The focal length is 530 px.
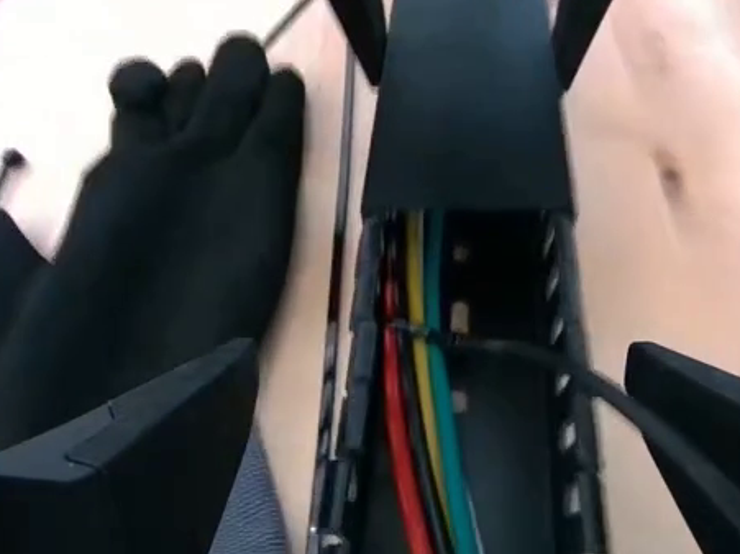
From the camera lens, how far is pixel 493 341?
0.482ft

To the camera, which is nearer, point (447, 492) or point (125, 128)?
point (447, 492)

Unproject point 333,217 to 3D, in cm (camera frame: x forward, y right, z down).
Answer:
(18.6, -1.2, -2.1)

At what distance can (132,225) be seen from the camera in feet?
0.55

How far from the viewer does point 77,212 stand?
16.8 cm

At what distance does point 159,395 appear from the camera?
0.258ft

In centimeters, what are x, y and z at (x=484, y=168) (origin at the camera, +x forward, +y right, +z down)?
(12.4, 2.7, -2.6)

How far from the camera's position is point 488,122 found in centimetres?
13.2

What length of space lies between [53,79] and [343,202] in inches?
6.34

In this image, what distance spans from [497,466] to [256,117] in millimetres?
146

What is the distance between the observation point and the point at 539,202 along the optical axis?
4.64 inches

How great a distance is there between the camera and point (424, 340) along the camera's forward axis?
0.465ft

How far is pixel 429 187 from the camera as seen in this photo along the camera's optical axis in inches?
4.88

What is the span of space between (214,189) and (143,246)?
31mm

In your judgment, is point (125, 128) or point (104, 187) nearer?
point (104, 187)

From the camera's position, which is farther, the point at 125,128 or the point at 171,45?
the point at 171,45

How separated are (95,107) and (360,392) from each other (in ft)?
0.64
